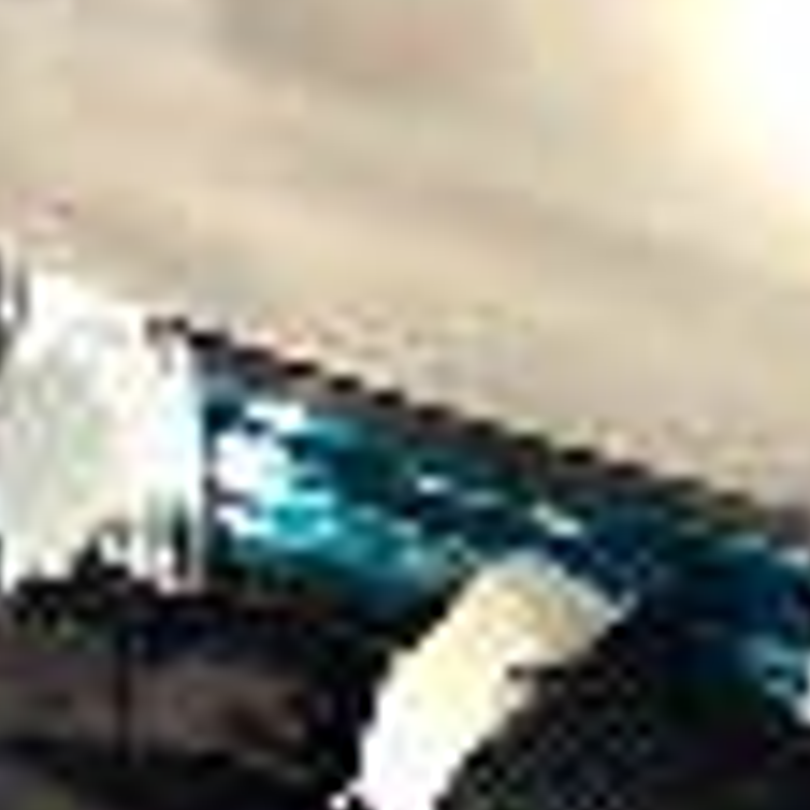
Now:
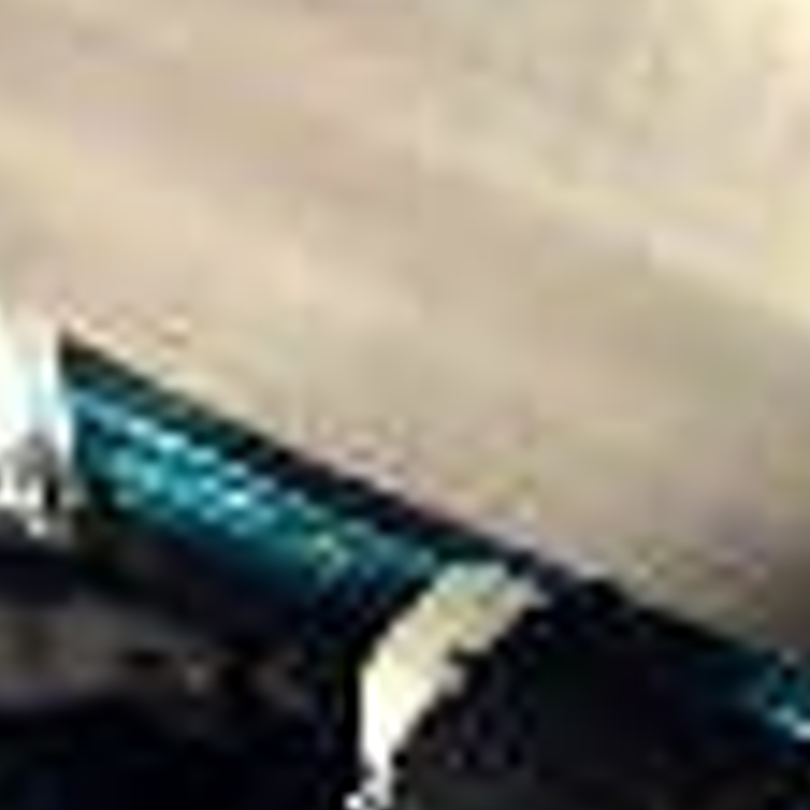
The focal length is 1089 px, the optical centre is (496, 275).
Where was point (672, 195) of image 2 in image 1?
[673, 193]
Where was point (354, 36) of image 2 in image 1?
[484, 119]
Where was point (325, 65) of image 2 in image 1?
[466, 138]
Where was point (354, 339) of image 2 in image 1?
[479, 315]
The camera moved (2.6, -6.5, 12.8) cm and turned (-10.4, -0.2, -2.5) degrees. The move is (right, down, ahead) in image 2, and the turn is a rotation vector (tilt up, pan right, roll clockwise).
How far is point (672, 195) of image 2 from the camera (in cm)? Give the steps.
In image 1: (673, 193)
Lens distortion: small
With the camera's turn undone = (673, 193) rotated by (10.4, 0.2, 2.5) degrees = (690, -3)
Parallax in y = -3 − 195 = -198 px
Pixels from centre = -3 − 275 = -278 px
Depth = (focal length × move down − pixels from centre × move ahead) ÷ parallax = (1089 × (-6.5) − (-278) × 12.8) ÷ (-198) = (-7078.5 − (-3558.4)) ÷ (-198) = -3520.1 ÷ (-198) = 17.8 cm
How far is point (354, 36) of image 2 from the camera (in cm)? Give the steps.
In image 1: (484, 119)
Lens distortion: small
With the camera's turn undone = (484, 119) rotated by (10.4, 0.2, 2.5) degrees = (499, -91)
Parallax in x = 499 − 354 = 145 px
Pixels from centre = 499 − 496 = 3 px
Depth = (focal length × move right − pixels from centre × move ahead) ÷ parallax = (1089 × 2.6 − 3 × 12.8) ÷ 145 = (2831.4 − 38.4) ÷ 145 = 2793 ÷ 145 = 19.3 cm
